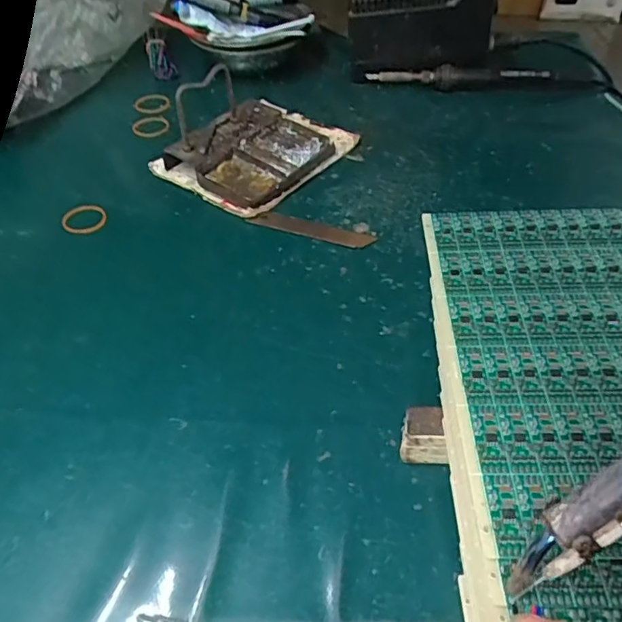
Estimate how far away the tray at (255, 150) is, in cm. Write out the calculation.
Edge pixels: (178, 88), (329, 166)
Actual span parallel to the image plane ≈ 14.5 cm
Apparent span = √((329 − 178)² + (166 − 88)²) = 170 px
Focal length ≈ 540 px
Depth = focal length × actual span / apparent span = 540 × 14.5 / 170 = 46.1 cm
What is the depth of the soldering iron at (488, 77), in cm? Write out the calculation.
Edge pixels: (367, 80), (604, 80)
Actual span parallel to the image plane ≈ 23.7 cm
Apparent span = 604 − 367 = 237 px
Depth = focal length × actual span / apparent span = 540 × 23.7 / 237 = 54.0 cm
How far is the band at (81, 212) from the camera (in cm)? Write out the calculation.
Edge pixels: (61, 219), (107, 219)
Actual span parallel to the image plane ≈ 3.6 cm
Apparent span = 107 − 61 = 46 px
Depth = focal length × actual span / apparent span = 540 × 3.6 / 46 = 42.3 cm
